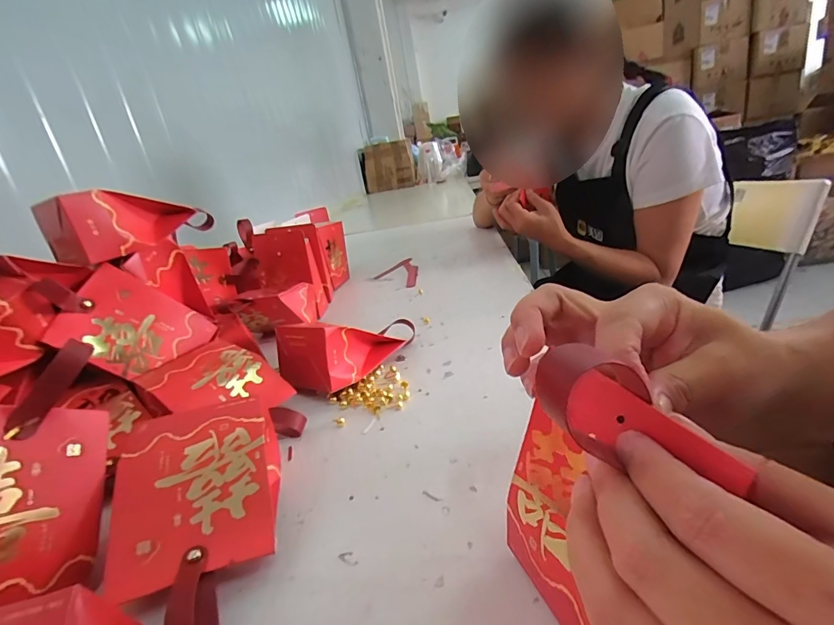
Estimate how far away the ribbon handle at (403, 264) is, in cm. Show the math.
Edges: (373, 277), (417, 277)
True size ≈ 8.5 cm
Apparent size = 417 - 373 = 44 px
Focal length ≈ 420 px
Depth = focal length × true size / apparent size = 420 × 8.5 / 44 = 81.1 cm
